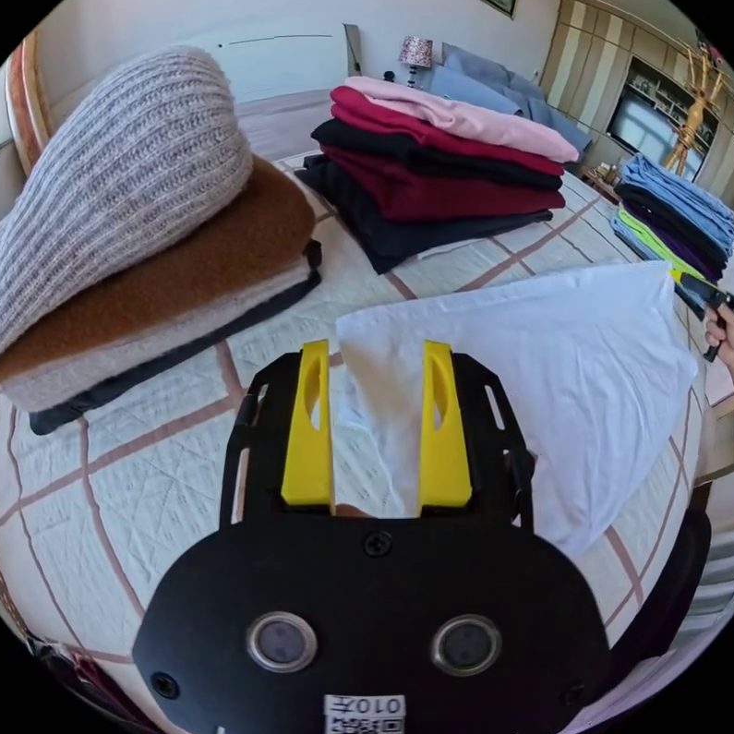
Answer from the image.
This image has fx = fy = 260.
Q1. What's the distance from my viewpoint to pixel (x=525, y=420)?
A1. 20.7 centimetres

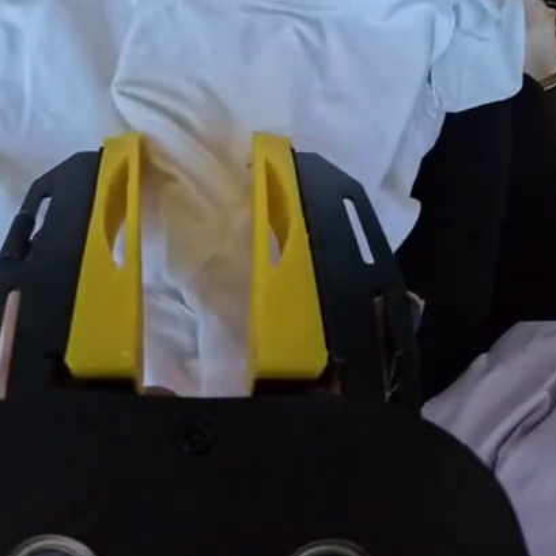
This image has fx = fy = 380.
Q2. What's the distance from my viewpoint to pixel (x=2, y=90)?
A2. 13.5 centimetres

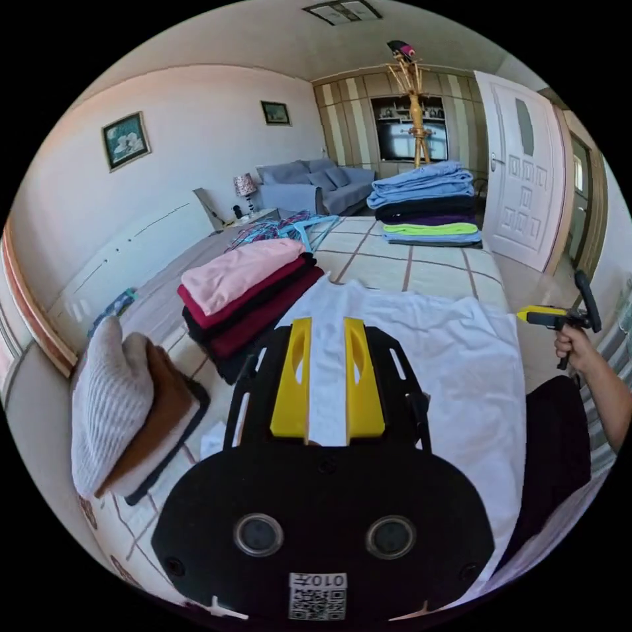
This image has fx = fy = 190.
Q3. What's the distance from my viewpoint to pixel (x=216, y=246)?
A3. 130.4 centimetres

